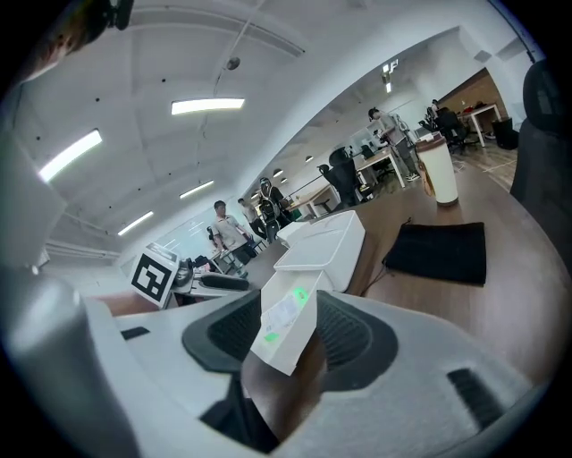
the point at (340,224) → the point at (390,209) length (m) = 0.219
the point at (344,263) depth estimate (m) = 0.288
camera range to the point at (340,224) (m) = 0.403
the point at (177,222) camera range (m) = 3.500
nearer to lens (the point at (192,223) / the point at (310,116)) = point at (310,116)
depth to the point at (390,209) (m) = 0.424
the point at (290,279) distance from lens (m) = 0.393
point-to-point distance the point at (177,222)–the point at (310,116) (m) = 4.586
